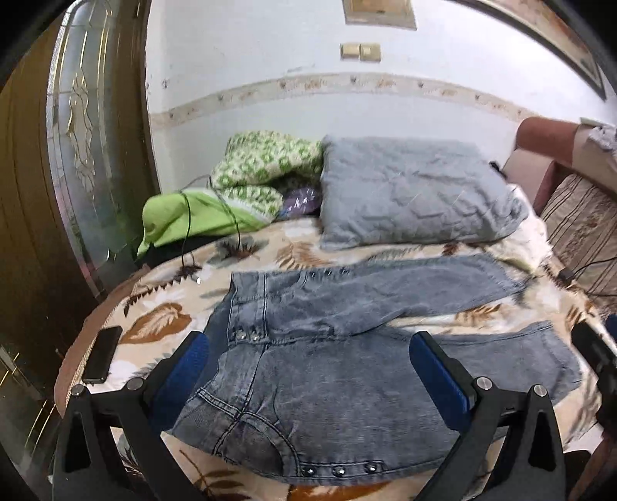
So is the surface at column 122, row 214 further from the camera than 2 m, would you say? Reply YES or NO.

NO

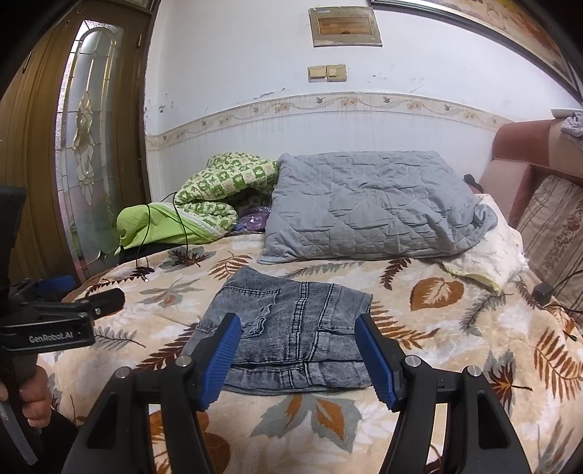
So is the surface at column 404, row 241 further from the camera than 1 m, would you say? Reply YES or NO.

NO

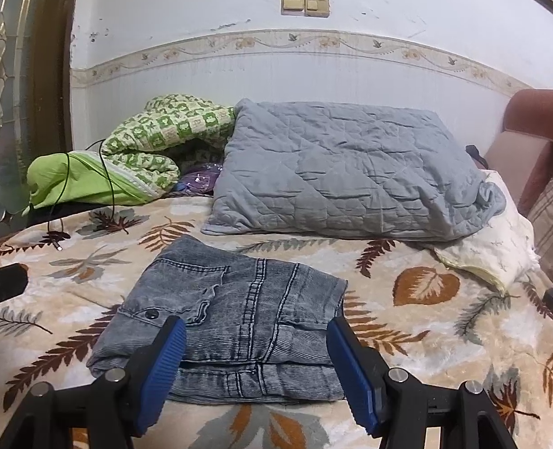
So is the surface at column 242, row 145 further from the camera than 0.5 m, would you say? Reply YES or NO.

YES

